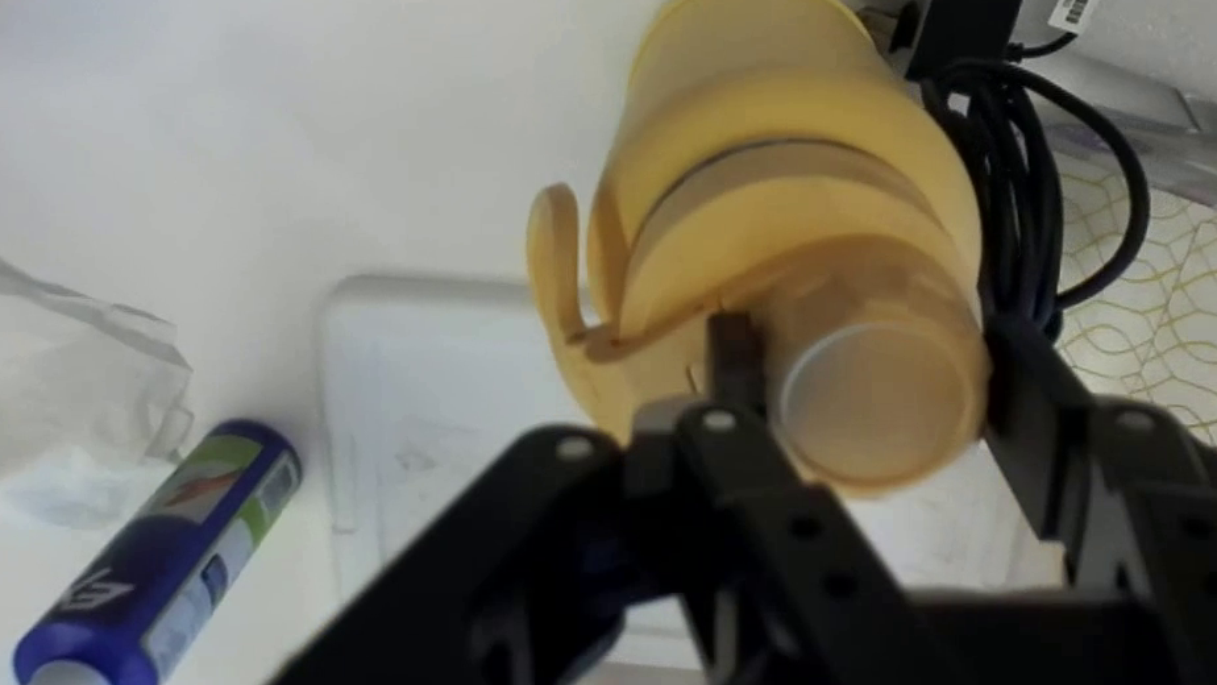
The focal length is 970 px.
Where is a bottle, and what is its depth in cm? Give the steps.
Location: (99, 652)
Opposite edges: (100, 552), (193, 637)
Apparent size = sqrt((193 - 100)^2 + (637 - 552)^2) = 126 px
Physical size ≈ 4.7 cm
Depth = focal length * physical size / apparent size = 970 * 4.7 / 126 = 36.2 cm
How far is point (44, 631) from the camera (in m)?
0.332
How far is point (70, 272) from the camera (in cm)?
42.3
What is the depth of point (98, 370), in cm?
43.4
